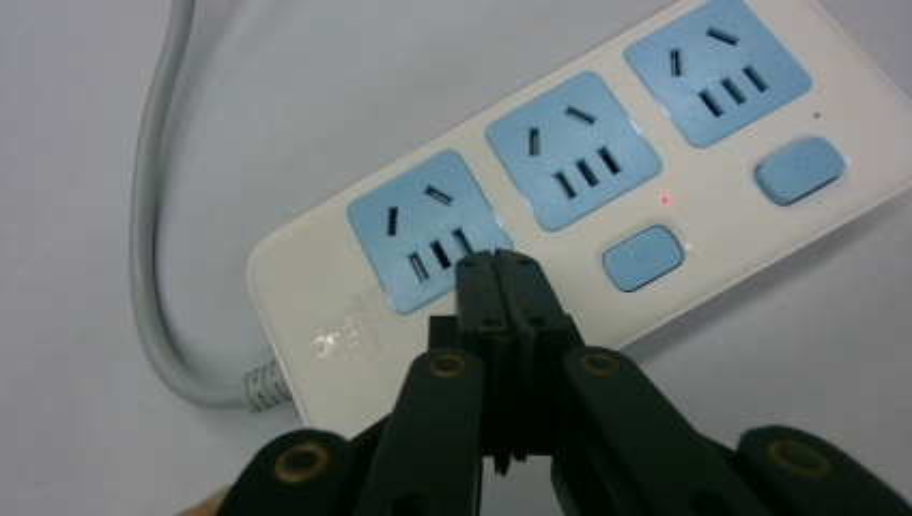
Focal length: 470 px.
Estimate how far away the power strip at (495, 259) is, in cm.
11.7
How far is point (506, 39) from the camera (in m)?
0.16
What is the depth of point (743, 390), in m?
0.13
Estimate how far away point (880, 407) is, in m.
0.12
